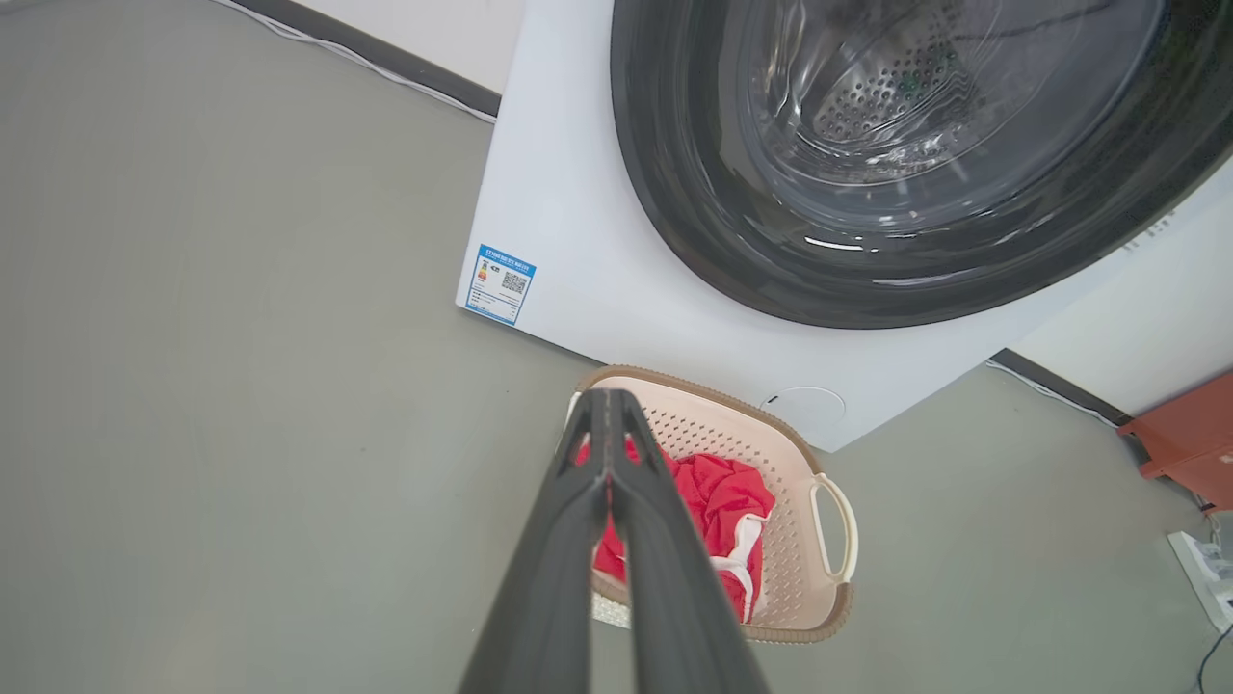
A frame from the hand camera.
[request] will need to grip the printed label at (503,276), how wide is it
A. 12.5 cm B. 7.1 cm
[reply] B.
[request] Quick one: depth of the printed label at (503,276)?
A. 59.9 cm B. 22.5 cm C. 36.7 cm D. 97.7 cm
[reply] A.
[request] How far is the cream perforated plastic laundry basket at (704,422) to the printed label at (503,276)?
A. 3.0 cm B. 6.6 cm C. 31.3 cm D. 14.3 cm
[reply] C.
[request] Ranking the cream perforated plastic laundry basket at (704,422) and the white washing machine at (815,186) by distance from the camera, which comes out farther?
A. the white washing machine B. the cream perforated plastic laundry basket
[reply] B.
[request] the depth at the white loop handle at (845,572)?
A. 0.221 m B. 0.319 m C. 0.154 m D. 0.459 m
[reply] D.
